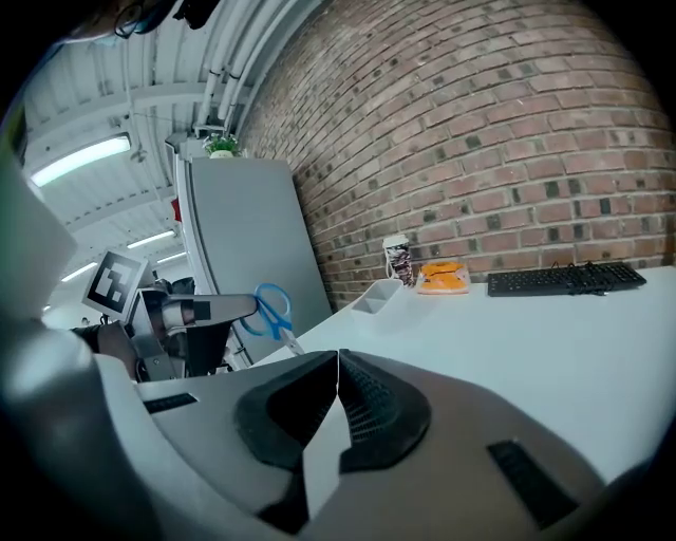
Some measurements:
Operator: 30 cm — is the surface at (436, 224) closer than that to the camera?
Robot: Nope
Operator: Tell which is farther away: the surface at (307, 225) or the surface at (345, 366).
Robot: The surface at (307, 225)
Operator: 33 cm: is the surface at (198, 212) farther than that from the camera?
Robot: Yep
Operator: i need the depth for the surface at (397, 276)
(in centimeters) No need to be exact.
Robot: Approx. 51 cm
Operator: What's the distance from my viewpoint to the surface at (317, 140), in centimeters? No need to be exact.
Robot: Approx. 65 cm
